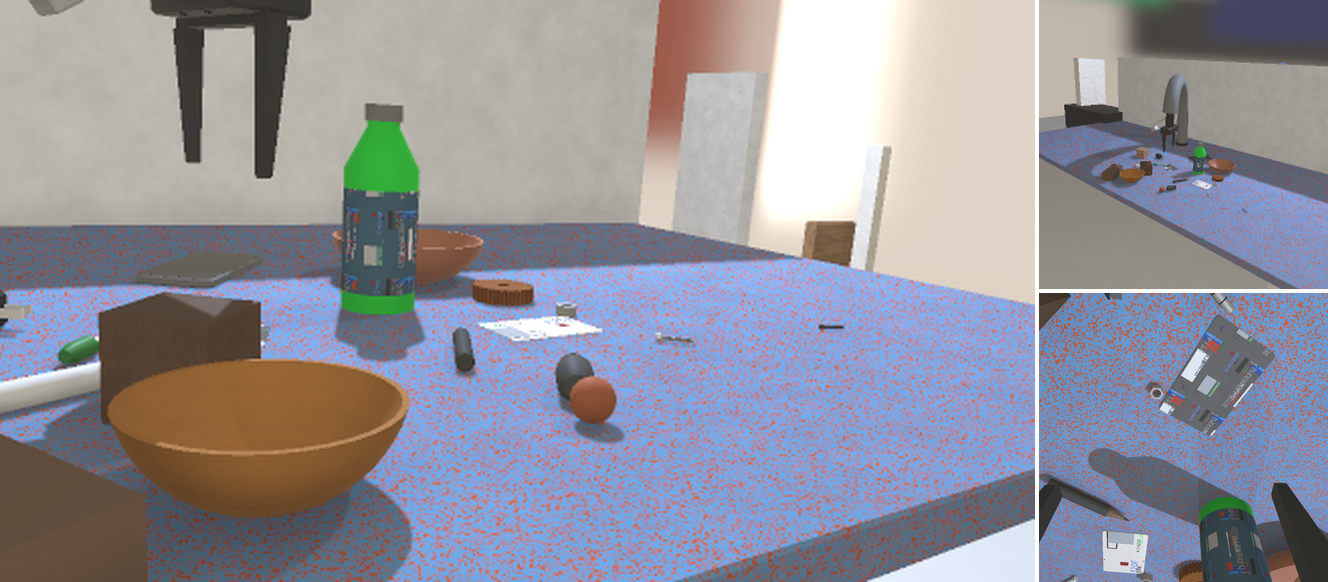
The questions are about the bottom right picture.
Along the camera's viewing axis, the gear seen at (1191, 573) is 34.1 cm out.
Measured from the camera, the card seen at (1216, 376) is 20.7 cm away.
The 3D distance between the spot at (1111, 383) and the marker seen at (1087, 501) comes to 13.0 cm.
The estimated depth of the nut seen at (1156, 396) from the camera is 21.4 cm.
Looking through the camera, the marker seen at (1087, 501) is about 27.1 cm away.
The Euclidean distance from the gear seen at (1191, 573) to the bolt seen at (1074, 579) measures 16.2 cm.
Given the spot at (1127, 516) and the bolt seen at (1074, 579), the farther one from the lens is the bolt seen at (1074, 579).
